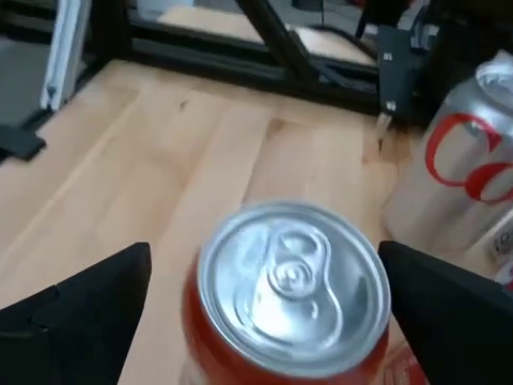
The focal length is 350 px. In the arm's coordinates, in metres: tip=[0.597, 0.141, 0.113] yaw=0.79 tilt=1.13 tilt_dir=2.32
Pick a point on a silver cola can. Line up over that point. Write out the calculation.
Silver cola can: at (484, 160)
Where the gripper would land: (269, 254)
Offset right in the picture ≈ 0.122 m
Offset up in the picture ≈ 0.076 m
Picture right, in the arm's axes = (cos(yaw), sin(yaw)) = (cos(0.79), sin(0.79)) = (0.704, 0.710)
Picture up, in the arm's axes = (-sin(yaw), cos(yaw)) = (-0.710, 0.704)
Move = offset right * picture right + offset up * picture up = 0.122 * (0.704, 0.710) + 0.076 * (-0.710, 0.704) = (0.032, 0.140) m
Goal = tip + move = (0.597, 0.141) + (0.032, 0.140) = (0.629, 0.281) m
Length of the move = sqrt(0.032^2 + 0.140^2) = 0.144 m
Lined up before moving (within 0.02 m)? 0.144 >= 0.02, so no
